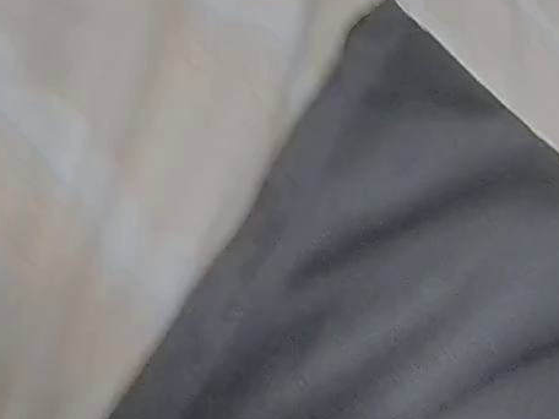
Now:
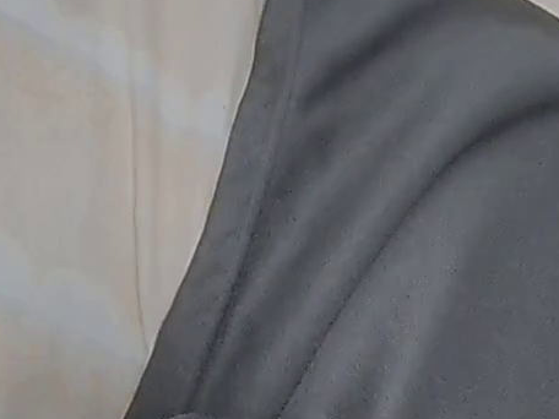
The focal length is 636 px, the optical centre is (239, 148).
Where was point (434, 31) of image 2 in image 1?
[488, 213]
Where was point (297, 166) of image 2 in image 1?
[261, 361]
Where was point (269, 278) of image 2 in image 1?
out of view
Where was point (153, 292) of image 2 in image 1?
out of view
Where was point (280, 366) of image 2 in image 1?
out of view
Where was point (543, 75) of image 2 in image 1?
out of view
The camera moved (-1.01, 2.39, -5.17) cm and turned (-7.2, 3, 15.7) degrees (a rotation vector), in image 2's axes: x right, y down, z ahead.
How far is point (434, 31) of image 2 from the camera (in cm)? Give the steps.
Match in image 1: (488, 213)
Lens distortion: too large to triangulate
Depth by eye ≈ 25.1 cm
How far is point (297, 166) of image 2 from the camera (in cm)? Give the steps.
Match in image 1: (261, 361)
Lens distortion: too large to triangulate
Depth by eye ≈ 20.2 cm
